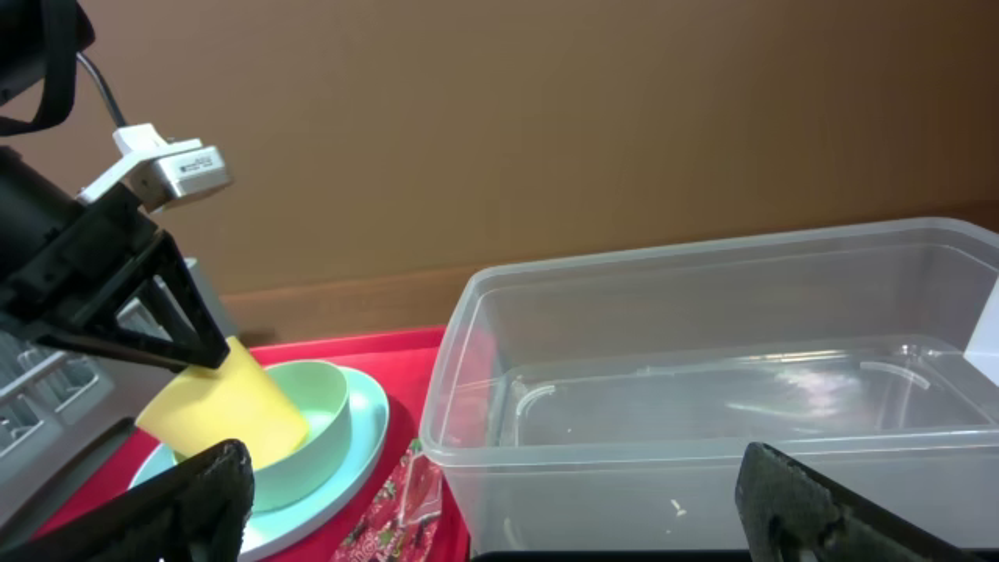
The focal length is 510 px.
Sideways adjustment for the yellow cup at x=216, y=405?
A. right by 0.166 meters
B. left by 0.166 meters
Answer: B
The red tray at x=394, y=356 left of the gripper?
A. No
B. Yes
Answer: B
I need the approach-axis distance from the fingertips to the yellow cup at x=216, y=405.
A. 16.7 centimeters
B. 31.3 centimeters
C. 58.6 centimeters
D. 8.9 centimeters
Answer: A
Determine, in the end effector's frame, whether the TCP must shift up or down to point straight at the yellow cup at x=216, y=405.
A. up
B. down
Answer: B
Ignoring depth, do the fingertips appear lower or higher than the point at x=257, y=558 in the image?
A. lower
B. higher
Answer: B
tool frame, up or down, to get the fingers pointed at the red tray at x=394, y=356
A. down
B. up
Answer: A
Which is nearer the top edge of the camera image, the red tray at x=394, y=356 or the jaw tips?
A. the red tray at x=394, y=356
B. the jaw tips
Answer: A
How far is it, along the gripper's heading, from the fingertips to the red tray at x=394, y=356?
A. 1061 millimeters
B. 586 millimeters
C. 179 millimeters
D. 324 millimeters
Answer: D
